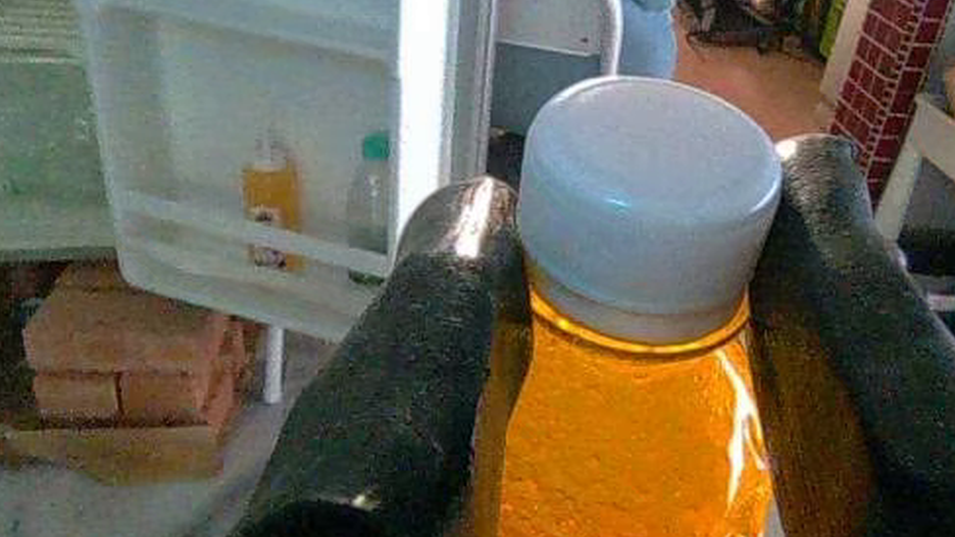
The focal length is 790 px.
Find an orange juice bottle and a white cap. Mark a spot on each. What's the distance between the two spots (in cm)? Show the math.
Orange juice bottle: pixel (636, 481), depth ≈ 9.8 cm
White cap: pixel (650, 179), depth ≈ 7.9 cm
Offset in the image plane ≈ 3.7 cm
Depth offset = 9.8 − 7.9 = 1.9 cm
Total distance = √(offset in the image plane² + depth offset²) = √(3.7² + 1.9²) = 4.2 cm
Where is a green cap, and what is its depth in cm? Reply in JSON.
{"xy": [375, 147], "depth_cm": 82.6}
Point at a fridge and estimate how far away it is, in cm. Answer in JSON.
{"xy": [301, 36], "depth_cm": 74.1}
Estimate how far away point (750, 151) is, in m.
0.087
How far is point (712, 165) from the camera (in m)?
0.083
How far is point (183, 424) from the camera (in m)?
1.018
